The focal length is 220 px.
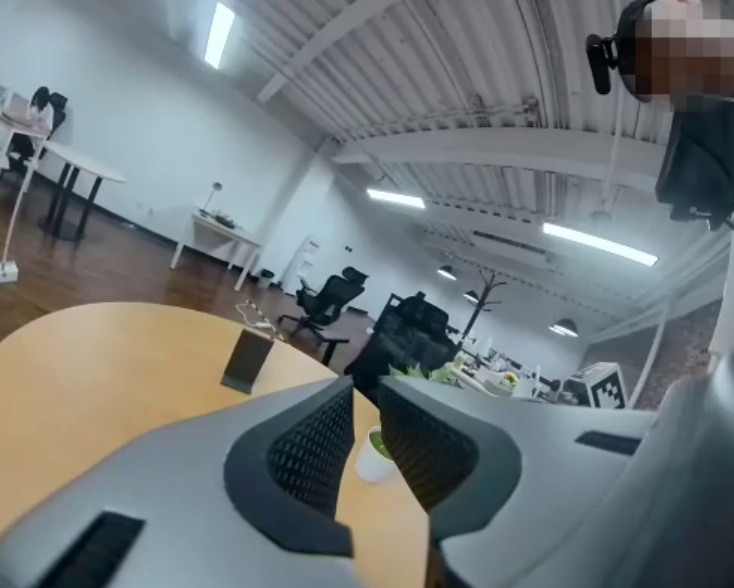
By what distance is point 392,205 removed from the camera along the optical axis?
493.2 centimetres

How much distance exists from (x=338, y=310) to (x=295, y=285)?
1.848 m

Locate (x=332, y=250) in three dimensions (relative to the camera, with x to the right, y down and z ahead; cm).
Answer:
(-77.0, -95.9, 490.9)

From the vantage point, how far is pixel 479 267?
477.3 centimetres

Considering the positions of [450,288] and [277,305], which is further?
[450,288]

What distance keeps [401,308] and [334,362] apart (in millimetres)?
1577

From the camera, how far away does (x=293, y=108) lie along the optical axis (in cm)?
292.9

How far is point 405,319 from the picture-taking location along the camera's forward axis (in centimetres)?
144.6

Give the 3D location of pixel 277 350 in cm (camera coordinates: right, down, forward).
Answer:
(-33.3, 21.9, 81.6)

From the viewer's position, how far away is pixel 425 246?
5659 millimetres

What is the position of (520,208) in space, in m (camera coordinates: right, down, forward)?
(2.347, -1.223, 2.859)

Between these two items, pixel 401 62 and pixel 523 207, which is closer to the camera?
pixel 401 62

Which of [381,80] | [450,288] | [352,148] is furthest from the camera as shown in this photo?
[450,288]

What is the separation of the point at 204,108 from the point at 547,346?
7.617 metres

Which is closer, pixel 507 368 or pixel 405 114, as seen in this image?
pixel 405 114

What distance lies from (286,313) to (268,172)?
2363mm

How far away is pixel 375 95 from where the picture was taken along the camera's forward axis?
2.035 m

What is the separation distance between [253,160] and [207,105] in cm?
114.7

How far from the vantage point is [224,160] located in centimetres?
276.2

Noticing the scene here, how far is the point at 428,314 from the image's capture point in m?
1.394

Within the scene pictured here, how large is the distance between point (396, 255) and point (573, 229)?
4.263m

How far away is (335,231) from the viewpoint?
4754mm

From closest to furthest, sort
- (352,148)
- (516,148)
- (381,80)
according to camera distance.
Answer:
(516,148) < (381,80) < (352,148)
